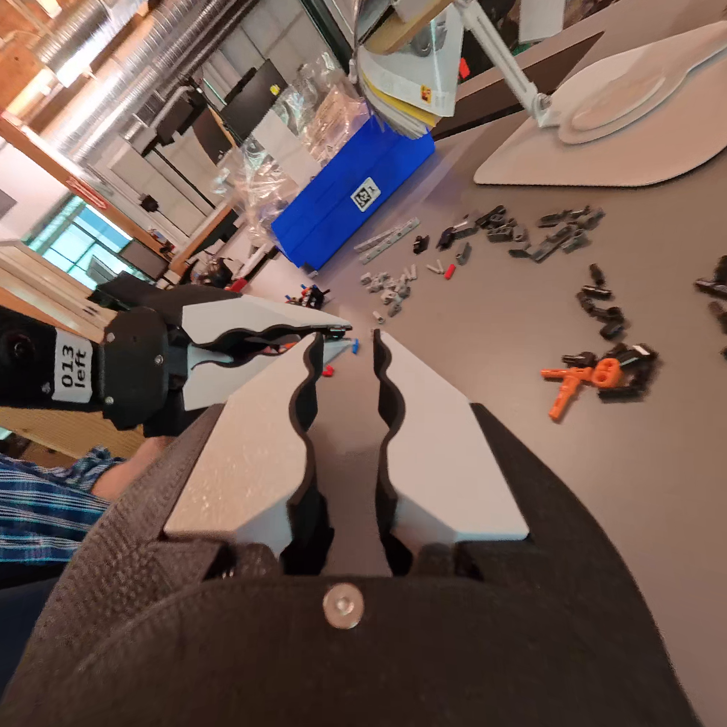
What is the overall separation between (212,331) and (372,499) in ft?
0.478

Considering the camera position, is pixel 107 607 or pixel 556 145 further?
pixel 556 145

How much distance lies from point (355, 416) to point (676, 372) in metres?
0.198

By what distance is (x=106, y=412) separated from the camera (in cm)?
20.2

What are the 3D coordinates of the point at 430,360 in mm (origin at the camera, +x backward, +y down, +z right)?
(-271, -2, 51)

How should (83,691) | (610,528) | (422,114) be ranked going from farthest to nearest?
(422,114)
(610,528)
(83,691)

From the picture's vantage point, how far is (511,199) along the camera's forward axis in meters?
0.331

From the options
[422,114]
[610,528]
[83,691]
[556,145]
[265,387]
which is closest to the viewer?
[83,691]

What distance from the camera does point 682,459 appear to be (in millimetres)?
144

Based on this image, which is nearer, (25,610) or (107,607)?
(107,607)

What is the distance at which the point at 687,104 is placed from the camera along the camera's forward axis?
25.6 cm

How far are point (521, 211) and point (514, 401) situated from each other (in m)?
0.196

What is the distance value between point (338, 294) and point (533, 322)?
0.906ft

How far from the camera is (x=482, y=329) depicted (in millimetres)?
256

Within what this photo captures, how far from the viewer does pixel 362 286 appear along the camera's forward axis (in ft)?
1.394

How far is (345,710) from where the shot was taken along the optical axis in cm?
4.0

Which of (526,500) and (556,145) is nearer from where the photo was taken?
(526,500)

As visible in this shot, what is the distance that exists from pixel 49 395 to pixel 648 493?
27.9cm

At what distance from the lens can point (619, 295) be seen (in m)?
0.205

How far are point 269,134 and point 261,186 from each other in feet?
0.273

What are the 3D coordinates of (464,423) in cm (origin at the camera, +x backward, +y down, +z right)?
(-8.9, 1.5, 2.5)

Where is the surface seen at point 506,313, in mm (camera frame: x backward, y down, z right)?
(-250, -36, 101)

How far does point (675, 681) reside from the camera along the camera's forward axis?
0.048 metres
